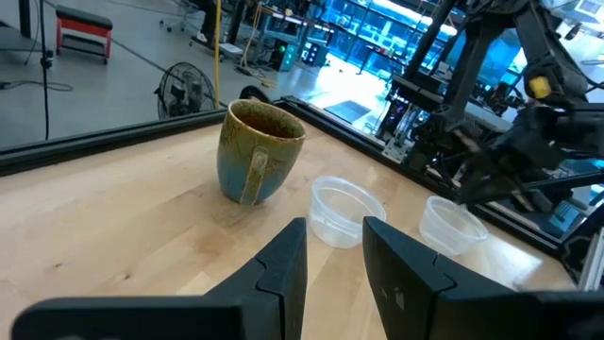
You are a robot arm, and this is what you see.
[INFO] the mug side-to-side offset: Left: 5 cm.
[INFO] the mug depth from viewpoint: 32 cm.
